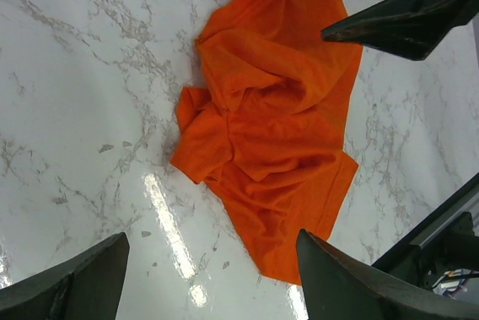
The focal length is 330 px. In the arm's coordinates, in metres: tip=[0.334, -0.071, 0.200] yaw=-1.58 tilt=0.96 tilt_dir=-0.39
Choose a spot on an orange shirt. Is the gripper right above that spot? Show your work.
Orange shirt: at (277, 130)
Going straight down, the gripper lands at: (119, 216)
Offset right in the picture ~ 0.173 m
Offset up in the picture ~ 0.094 m
Picture right, in the arm's axes = (cos(yaw), sin(yaw)) = (cos(-1.58), sin(-1.58)) = (-0.009, -1.000)
Picture up, in the arm's axes = (-sin(yaw), cos(yaw)) = (1.000, -0.009)
Move = offset right * picture right + offset up * picture up = 0.173 * (-0.009, -1.000) + 0.094 * (1.000, -0.009) = (0.092, -0.174) m
Goal = tip + move = (0.334, -0.071) + (0.092, -0.174) = (0.426, -0.245) m
Length of the move = sqrt(0.092**2 + (-0.174)**2) = 0.197 m
Lined up (within 0.02 m)? 0.197 >= 0.02, so no
